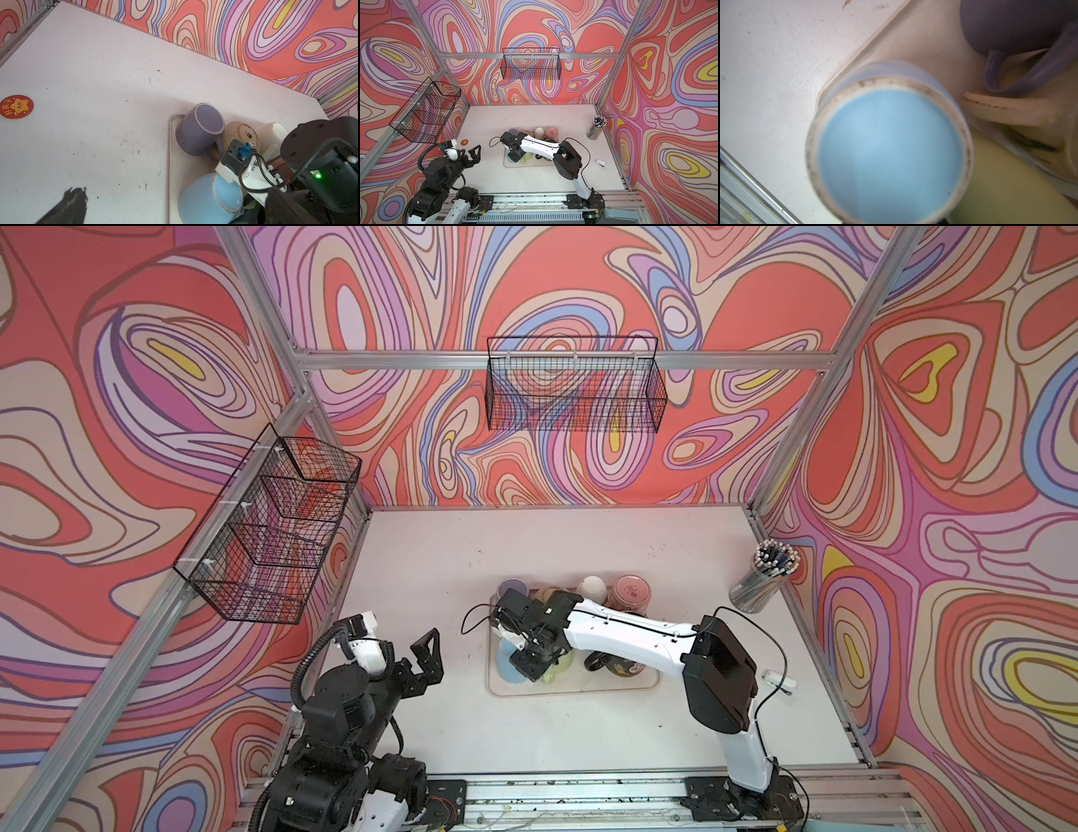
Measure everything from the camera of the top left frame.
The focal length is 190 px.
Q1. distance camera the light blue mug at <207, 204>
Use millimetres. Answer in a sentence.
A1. That's 304 millimeters.

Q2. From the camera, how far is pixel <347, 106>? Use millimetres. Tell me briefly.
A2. About 826 millimeters.

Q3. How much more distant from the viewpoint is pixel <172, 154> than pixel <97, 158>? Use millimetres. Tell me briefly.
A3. 66 millimeters farther.

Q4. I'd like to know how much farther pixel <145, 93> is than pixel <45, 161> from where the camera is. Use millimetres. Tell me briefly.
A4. Roughly 167 millimeters farther from the camera.

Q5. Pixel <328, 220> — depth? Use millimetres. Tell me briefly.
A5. Roughly 208 millimeters from the viewpoint.

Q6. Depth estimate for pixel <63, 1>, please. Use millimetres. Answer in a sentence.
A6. I'd estimate 539 millimeters.

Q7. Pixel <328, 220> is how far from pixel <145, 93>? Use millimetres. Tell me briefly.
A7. ~397 millimeters

